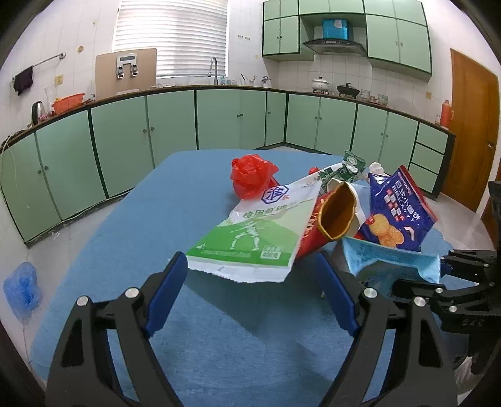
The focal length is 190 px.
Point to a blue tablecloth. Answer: (x=194, y=200)
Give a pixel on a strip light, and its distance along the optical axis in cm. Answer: I can't find the strip light in this picture.
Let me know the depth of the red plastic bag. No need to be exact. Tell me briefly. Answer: Around 24 cm.
